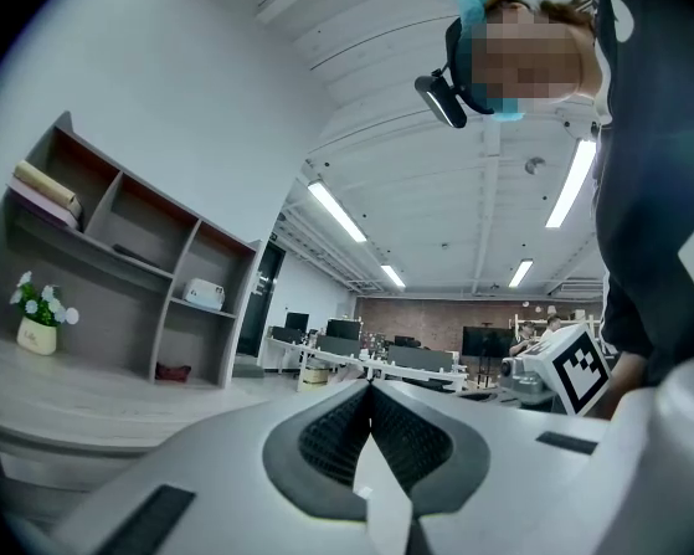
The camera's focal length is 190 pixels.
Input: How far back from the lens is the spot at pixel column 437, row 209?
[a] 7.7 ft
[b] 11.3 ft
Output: [a] 7.7 ft
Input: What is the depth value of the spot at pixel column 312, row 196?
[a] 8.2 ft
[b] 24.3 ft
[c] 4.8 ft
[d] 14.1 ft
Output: [a] 8.2 ft
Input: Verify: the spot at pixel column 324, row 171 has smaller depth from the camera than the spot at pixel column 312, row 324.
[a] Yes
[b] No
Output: [a] Yes
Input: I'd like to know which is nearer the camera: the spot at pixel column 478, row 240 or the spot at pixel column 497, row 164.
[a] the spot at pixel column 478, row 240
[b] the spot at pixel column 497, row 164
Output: [b] the spot at pixel column 497, row 164
